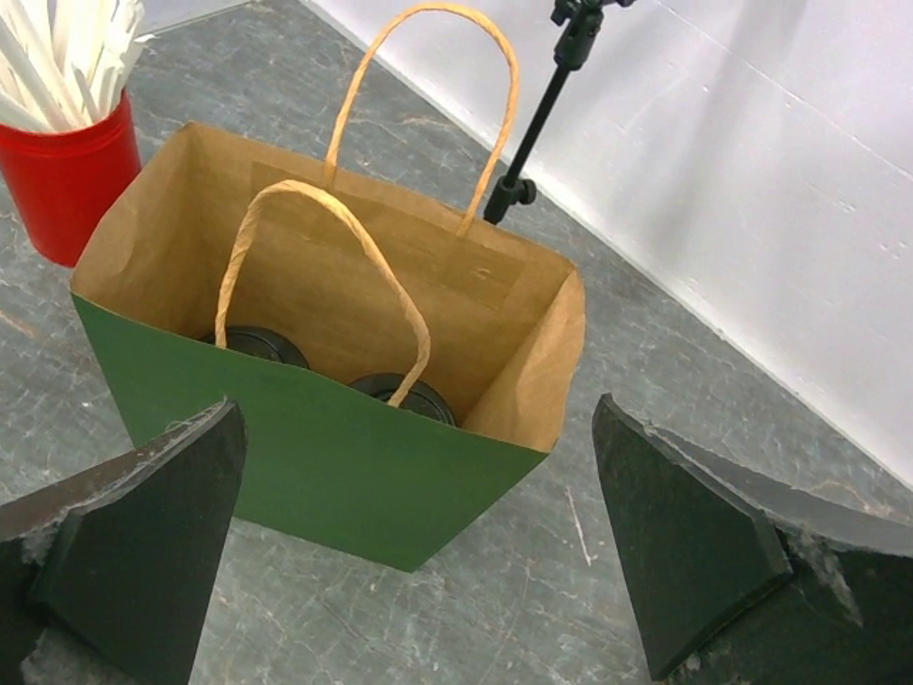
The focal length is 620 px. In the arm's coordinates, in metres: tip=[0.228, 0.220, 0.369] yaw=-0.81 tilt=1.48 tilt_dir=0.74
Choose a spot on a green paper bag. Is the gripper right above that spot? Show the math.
Green paper bag: at (371, 478)
Where the gripper would land: (304, 641)
Offset right in the picture ≈ 0.017 m
Offset up in the picture ≈ 0.054 m
Picture right, in the arm's axes = (cos(yaw), sin(yaw)) = (cos(-0.81), sin(-0.81)) = (0.689, -0.724)
Picture up, in the arm's axes = (-sin(yaw), cos(yaw)) = (0.724, 0.689)
Move = offset right × picture right + offset up × picture up = 0.017 × (0.689, -0.724) + 0.054 × (0.724, 0.689) = (0.051, 0.025) m
New position = tip + move = (0.228, 0.220) + (0.051, 0.025) = (0.279, 0.245) m
Distance to move = √(0.051² + 0.025²) = 0.057 m
Lined up (within 0.02 m)? 0.057 ≥ 0.02, so no
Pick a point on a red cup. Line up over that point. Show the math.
Red cup: at (69, 171)
Where the gripper would land: (304, 641)
Offset right in the picture ≈ -0.217 m
Offset up in the picture ≈ 0.297 m
Picture right, in the arm's axes = (cos(yaw), sin(yaw)) = (cos(-0.81), sin(-0.81)) = (0.689, -0.724)
Picture up, in the arm's axes = (-sin(yaw), cos(yaw)) = (0.724, 0.689)
Move = offset right × picture right + offset up × picture up = -0.217 × (0.689, -0.724) + 0.297 × (0.724, 0.689) = (0.066, 0.362) m
New position = tip + move = (0.228, 0.220) + (0.066, 0.362) = (0.294, 0.582) m
Distance to move = √(0.066² + 0.362²) = 0.368 m
Lined up before the move (within 0.02 m)? 0.368 ≥ 0.02, so no
